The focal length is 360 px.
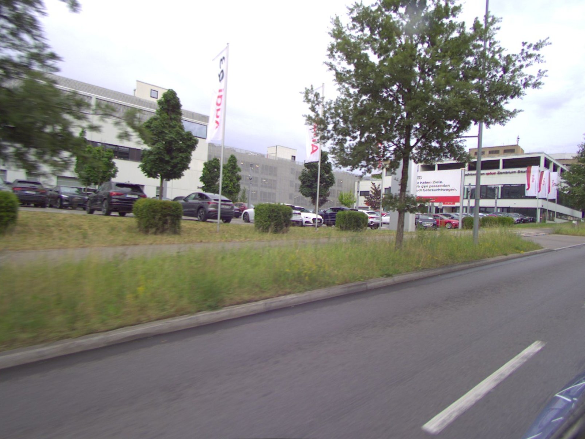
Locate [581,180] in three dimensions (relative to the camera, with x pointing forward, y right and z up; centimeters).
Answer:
(3875, 2963, 386)

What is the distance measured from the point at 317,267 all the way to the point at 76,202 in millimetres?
21924

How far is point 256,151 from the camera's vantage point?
73.8 meters

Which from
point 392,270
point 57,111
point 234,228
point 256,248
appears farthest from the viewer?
point 234,228

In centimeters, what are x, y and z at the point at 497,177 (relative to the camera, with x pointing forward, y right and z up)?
(6834, 3744, 734)

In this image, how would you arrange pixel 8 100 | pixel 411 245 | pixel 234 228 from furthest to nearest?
pixel 234 228
pixel 411 245
pixel 8 100

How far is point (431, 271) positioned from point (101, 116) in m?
8.25

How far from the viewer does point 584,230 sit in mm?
33119

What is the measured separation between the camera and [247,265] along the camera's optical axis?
24.5 feet

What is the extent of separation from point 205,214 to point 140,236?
6.93 meters

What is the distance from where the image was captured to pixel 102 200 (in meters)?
16.2

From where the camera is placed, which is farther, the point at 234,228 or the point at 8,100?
the point at 234,228

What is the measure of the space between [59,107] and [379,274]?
6.85 meters

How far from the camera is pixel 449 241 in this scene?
536 inches

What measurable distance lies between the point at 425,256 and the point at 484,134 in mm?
7998

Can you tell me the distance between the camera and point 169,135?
61.1ft

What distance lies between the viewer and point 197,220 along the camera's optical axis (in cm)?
1980

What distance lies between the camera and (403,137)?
494 inches

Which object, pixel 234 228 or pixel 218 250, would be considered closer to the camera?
pixel 218 250

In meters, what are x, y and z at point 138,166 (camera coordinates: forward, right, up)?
(19.37, -8.42, 2.78)

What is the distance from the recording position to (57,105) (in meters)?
4.30

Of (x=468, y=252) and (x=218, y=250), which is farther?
(x=468, y=252)

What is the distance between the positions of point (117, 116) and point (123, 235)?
308 inches
